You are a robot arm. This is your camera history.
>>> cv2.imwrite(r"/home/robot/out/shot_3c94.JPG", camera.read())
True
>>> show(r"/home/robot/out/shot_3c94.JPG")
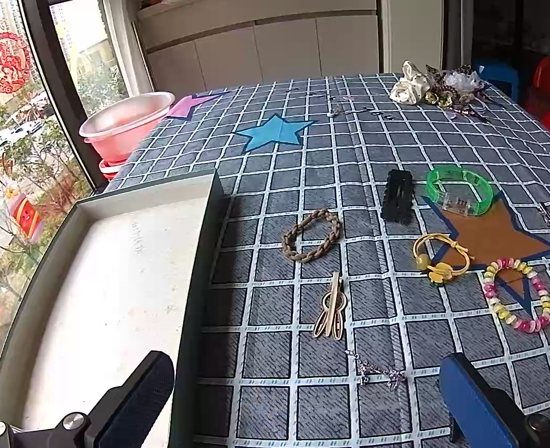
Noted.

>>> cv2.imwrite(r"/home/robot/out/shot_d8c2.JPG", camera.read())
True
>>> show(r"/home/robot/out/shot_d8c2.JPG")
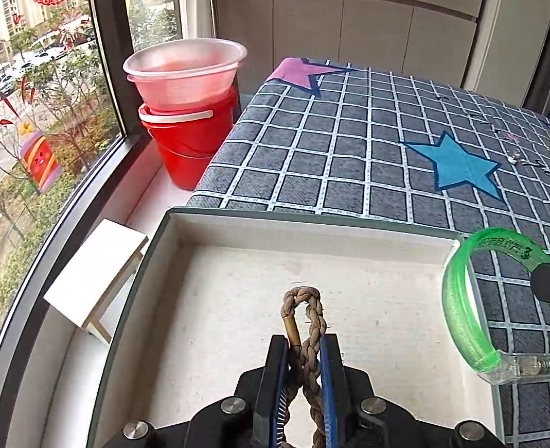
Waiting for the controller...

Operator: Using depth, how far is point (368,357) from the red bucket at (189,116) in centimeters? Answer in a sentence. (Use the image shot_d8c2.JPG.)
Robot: The 3D distance between point (368,357) and the red bucket at (189,116) comes to 89.4 centimetres.
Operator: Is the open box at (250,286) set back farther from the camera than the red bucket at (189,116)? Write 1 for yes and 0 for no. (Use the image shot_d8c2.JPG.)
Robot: 0
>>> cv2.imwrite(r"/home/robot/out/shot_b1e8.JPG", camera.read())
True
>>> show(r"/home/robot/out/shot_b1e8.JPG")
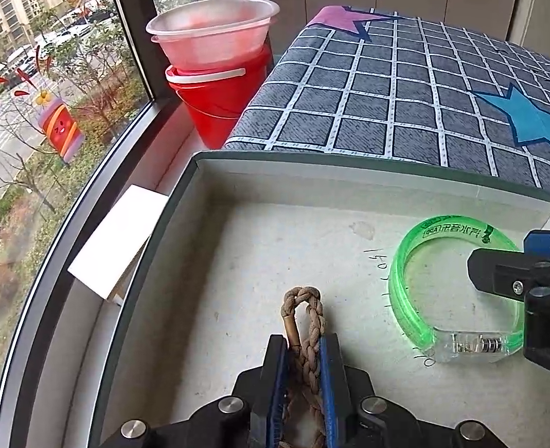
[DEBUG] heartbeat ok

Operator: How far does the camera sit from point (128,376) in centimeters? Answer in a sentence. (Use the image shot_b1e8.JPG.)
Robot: The image puts point (128,376) at a depth of 10.5 centimetres.
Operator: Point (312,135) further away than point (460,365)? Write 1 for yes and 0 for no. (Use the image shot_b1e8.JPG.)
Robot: 1
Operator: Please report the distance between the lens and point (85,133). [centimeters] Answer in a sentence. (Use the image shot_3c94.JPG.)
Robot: The z-distance from the camera to point (85,133) is 102.5 centimetres.
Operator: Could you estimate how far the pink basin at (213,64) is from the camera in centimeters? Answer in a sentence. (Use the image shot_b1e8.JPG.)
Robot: The pink basin at (213,64) lies at roughly 82.1 centimetres from the camera.
